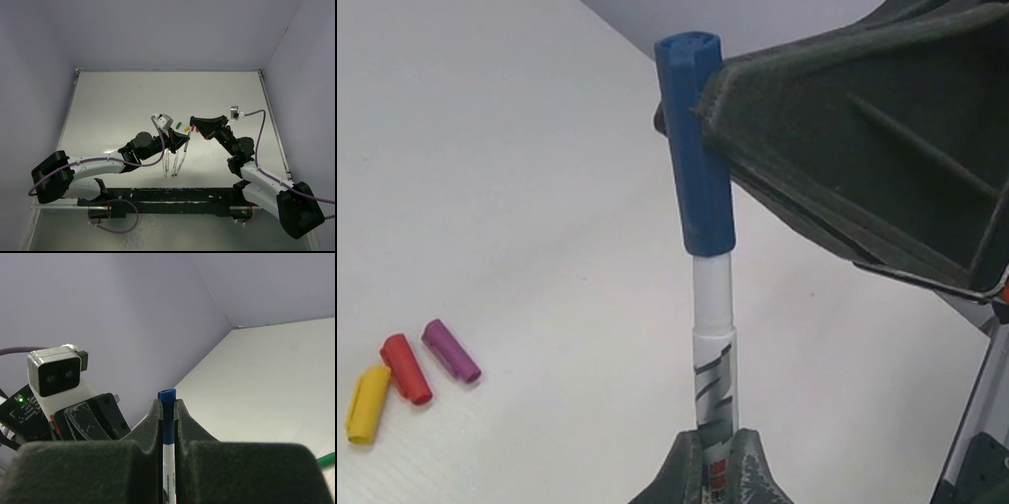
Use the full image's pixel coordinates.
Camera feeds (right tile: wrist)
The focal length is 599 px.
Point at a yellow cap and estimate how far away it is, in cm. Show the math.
Location: (365, 404)
Endpoints: (355, 444), (379, 365)
Size in pixels = √((379 - 355)² + (444 - 365)²) = 83 px
Physical size ≈ 4.3 cm
Depth = focal length · physical size / size in pixels = 599 · 4.3 / 83 = 31.0 cm
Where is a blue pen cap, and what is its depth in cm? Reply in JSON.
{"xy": [698, 139], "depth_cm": 11.4}
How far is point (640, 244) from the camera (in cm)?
46.8
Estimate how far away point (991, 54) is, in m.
0.144
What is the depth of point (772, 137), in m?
0.117
